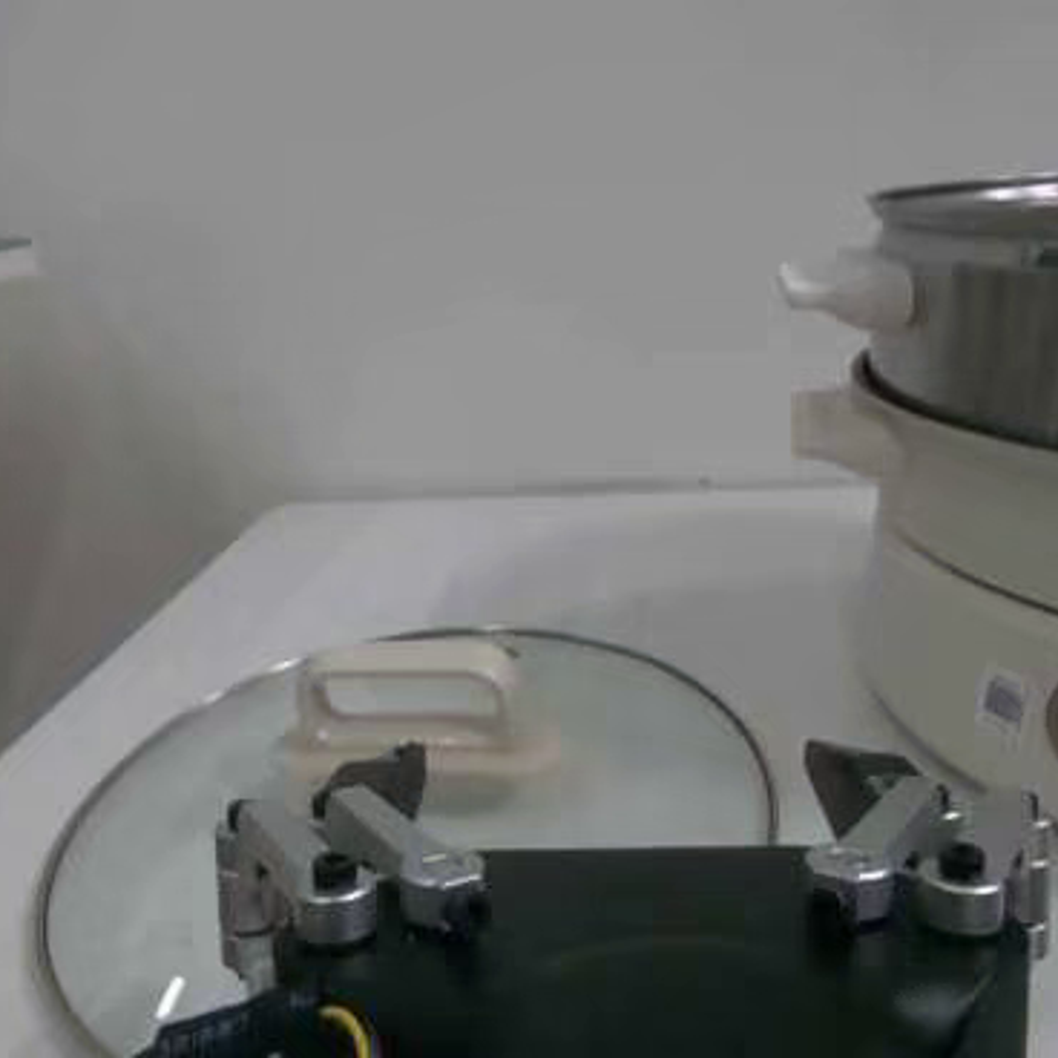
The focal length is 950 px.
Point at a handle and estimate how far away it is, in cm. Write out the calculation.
Position in the image: (858, 286)
Edge pixels: (780, 290), (912, 290)
Span in pixels = 912 - 780 = 132 px
True span ≈ 4.7 cm
Distance = focal length · true span / span in pixels = 950 · 4.7 / 132 = 33.8 cm
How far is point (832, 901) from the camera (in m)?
0.155
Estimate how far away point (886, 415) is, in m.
0.360
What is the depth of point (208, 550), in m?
0.789
